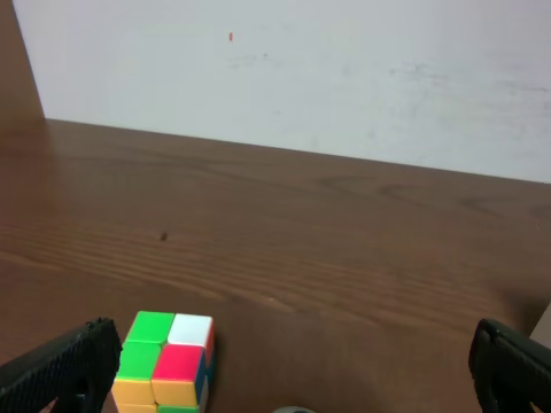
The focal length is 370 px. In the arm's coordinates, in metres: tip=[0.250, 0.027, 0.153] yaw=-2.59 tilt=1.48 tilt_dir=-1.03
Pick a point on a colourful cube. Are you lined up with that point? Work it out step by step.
Colourful cube: at (163, 380)
Going straight down, the gripper lands: below the image
Offset right in the image ~ -0.061 m
Offset up in the image ~ 0.063 m
Image right, in the arm's axes = (cos(yaw), sin(yaw)) = (cos(-2.59), sin(-2.59)) = (-0.852, -0.524)
Image up, in the arm's axes = (-sin(yaw), cos(yaw)) = (0.524, -0.852)
Move = offset right * image right + offset up * image up = -0.061 * (-0.852, -0.524) + 0.063 * (0.524, -0.852) = (0.085, -0.022) m
Goal = tip + move = (0.250, 0.027) + (0.085, -0.022) = (0.335, 0.005) m
Distance to move = sqrt(0.085**2 + (-0.022)**2) = 0.088 m
Lined up (within 0.02 m)? 0.088 >= 0.02, so no
